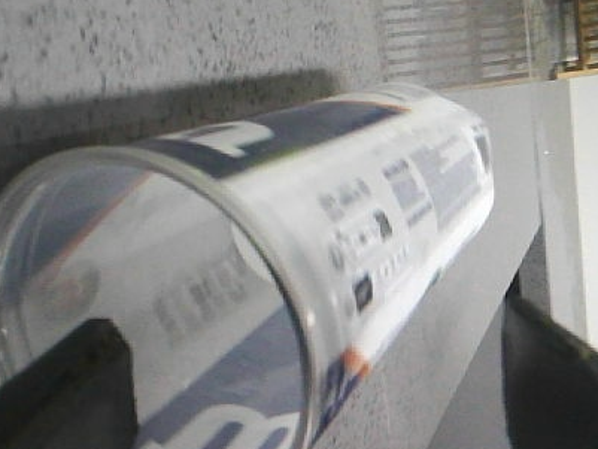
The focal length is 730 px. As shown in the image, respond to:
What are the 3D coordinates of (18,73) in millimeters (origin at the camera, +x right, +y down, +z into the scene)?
(-61, -33, 160)

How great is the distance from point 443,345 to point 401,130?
0.281 metres

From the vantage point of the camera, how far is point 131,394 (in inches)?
4.35

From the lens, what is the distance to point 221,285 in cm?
22.7

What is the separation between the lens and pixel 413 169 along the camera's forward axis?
189 mm

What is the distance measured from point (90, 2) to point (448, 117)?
4.52 inches

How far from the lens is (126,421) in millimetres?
108

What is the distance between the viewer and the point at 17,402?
0.279 feet

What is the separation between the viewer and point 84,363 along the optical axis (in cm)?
9.5

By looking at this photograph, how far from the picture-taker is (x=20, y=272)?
0.156 m

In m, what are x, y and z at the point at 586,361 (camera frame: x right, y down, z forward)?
(0.036, 0.017, 0.091)

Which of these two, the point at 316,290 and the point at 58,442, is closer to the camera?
the point at 58,442

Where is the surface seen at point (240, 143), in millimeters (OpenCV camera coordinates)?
(-12, -16, 145)

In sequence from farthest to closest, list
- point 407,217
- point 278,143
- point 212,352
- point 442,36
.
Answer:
point 442,36 → point 212,352 → point 407,217 → point 278,143

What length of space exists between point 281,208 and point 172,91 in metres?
0.089

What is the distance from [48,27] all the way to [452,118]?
127 mm

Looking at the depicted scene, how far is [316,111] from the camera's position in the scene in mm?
189

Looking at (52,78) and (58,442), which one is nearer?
(58,442)

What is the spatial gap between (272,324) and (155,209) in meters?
0.061

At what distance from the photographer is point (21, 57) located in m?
0.161

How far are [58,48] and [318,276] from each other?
0.086 m

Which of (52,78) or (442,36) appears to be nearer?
(52,78)

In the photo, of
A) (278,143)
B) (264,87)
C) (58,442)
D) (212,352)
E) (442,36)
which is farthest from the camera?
(442,36)
